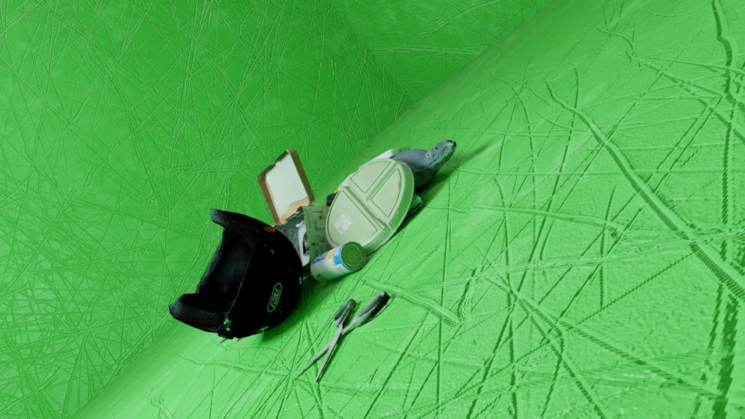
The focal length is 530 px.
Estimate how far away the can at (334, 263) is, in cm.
100.8
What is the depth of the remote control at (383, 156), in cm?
125.2
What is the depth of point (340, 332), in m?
0.711
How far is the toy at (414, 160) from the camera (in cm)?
115.5
